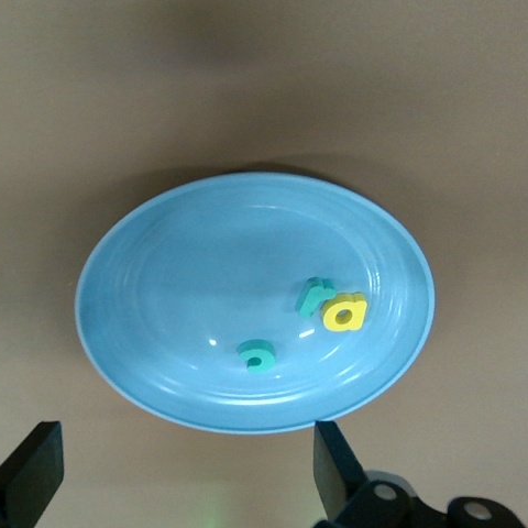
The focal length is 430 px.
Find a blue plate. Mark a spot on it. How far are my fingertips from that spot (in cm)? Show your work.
Where the fingertips would meet: at (190, 429), depth ≈ 16.4 cm
Blue plate: at (199, 275), depth ≈ 24.2 cm
Forward = object depth − fingertip depth = 24.2 − 16.4 = 7.8 cm
Right of the fingertips ≈ 0.1 cm
Down from the fingertips ≈ -5.8 cm
Straight-line distance = √(forward² + right² + down²) = √(7.8² + 0.1² + (-5.8)²) = 9.7 cm
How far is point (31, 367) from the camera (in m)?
0.296
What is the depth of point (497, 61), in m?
0.176
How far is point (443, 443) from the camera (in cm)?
35.2
